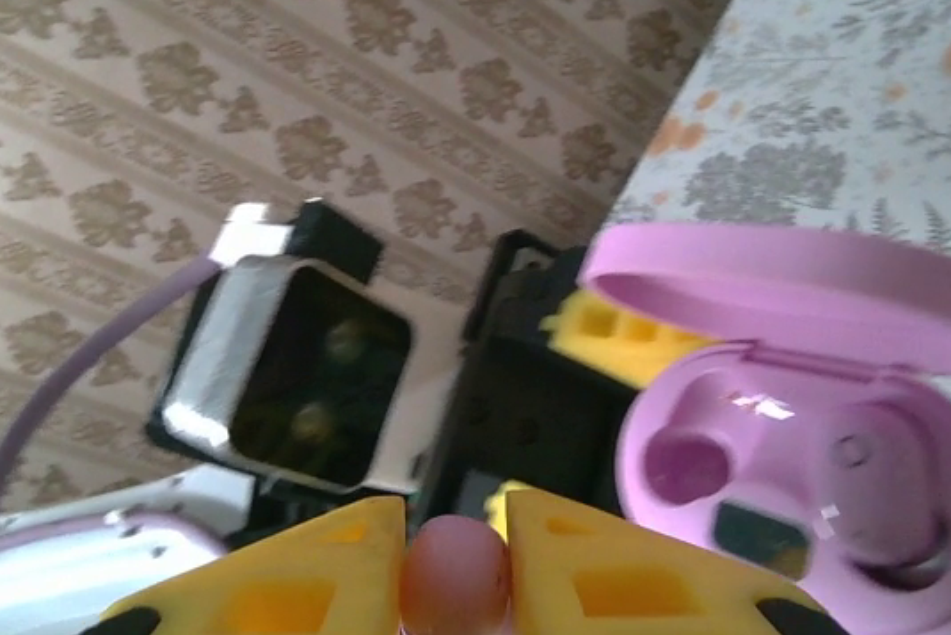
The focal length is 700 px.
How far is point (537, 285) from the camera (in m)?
0.169
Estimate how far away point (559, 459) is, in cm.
17.6
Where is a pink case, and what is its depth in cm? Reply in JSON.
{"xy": [806, 420], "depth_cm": 10.6}
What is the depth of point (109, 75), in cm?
61.2
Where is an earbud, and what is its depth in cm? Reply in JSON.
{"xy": [873, 461], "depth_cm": 9.3}
